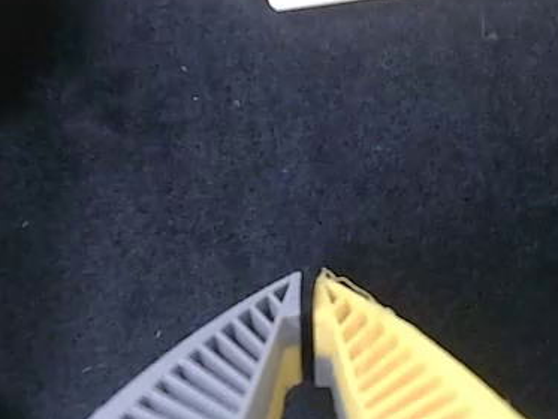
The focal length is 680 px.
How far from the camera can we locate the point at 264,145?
0.458 feet

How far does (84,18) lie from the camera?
14.8 centimetres

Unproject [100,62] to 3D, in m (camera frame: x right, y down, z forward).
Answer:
(-0.037, -0.031, 0.147)

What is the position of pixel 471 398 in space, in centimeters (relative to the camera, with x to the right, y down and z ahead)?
(2.6, 2.6, 9.2)

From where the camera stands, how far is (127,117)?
5.73 inches

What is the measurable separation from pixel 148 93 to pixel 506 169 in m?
0.075

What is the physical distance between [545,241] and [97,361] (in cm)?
9.3

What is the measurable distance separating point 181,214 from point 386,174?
0.141 feet

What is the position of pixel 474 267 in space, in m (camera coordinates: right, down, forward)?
(0.038, 0.011, 0.130)

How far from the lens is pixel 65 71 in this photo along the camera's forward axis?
0.149 metres

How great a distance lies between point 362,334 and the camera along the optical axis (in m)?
0.111

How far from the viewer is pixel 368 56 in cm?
13.6

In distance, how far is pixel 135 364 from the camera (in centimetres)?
14.4

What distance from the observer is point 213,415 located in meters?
0.093

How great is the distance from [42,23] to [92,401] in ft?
0.263

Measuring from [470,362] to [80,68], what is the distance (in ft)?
0.330

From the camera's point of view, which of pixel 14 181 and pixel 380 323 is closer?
pixel 380 323

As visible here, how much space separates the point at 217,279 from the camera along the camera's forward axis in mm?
141
